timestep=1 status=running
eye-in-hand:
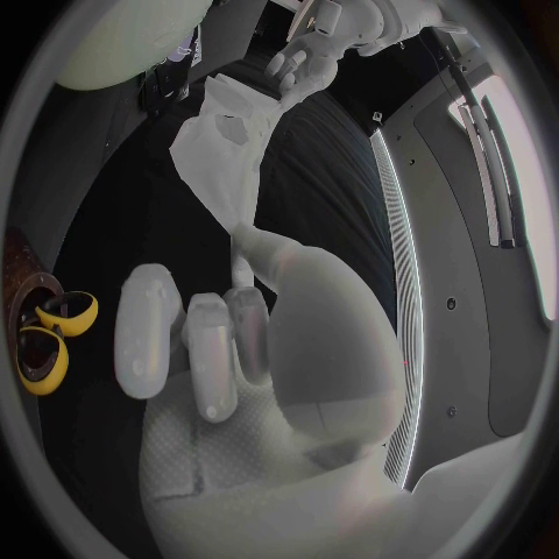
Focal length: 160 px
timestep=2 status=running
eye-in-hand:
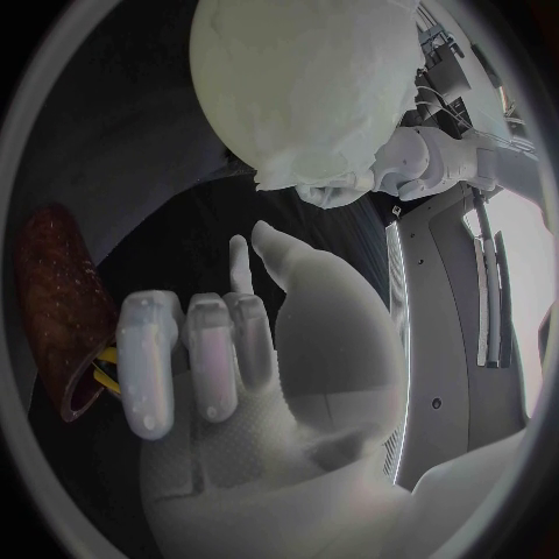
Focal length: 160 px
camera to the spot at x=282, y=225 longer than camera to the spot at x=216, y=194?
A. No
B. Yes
B.
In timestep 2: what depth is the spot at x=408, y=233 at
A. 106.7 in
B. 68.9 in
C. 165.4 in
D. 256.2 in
B.
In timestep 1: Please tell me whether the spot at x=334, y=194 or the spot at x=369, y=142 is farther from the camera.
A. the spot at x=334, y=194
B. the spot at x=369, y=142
B.
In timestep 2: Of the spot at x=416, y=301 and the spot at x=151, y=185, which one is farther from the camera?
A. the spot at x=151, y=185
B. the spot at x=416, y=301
B.
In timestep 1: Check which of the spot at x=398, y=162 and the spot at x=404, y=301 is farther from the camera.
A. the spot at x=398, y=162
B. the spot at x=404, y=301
A.
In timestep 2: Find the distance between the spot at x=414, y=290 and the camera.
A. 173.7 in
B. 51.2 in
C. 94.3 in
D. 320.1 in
B.
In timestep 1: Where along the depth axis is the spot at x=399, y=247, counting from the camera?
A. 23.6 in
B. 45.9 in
B.
